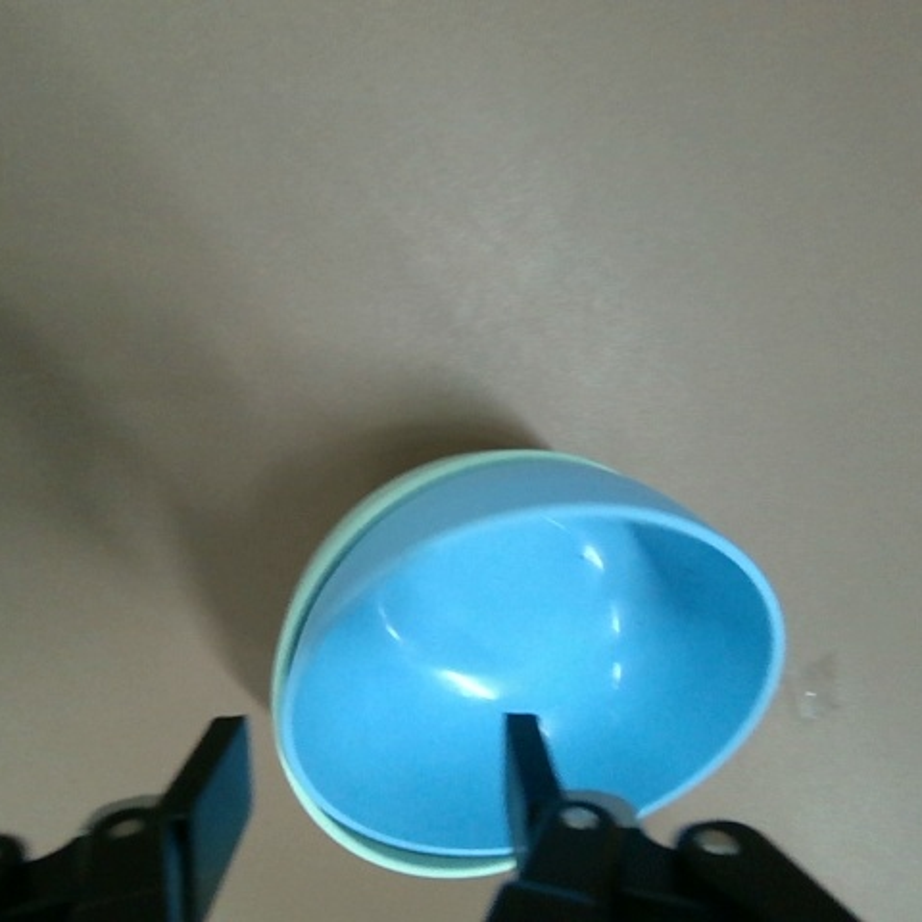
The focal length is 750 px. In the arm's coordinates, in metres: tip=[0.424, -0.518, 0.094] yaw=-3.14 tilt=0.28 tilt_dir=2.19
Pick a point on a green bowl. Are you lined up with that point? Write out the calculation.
Green bowl: pixel (296, 619)
Where the gripper would land: (345, 562)
Error right in the picture: about -0.017 m
Error up in the picture: about 0.009 m, ignoring height (the point only appears below the landing spot because of the viewpoint)
Picture right, in the arm's axes = (cos(yaw), sin(yaw)) = (cos(-3.14), sin(-3.14)) = (-1.000, -0.002)
Picture up, in the arm's axes = (-sin(yaw), cos(yaw)) = (0.002, -1.000)
Move = error right * picture right + error up * picture up = -0.017 * (-1.000, -0.002) + 0.009 * (0.002, -1.000) = (0.017, -0.009) m
Target = tip + move = (0.424, -0.518) + (0.017, -0.009) = (0.441, -0.527) m
Distance to move = sqrt(0.017^2 + (-0.009)^2) = 0.019 m
Lined up (within 0.02 m)? 0.019 < 0.02, so yes
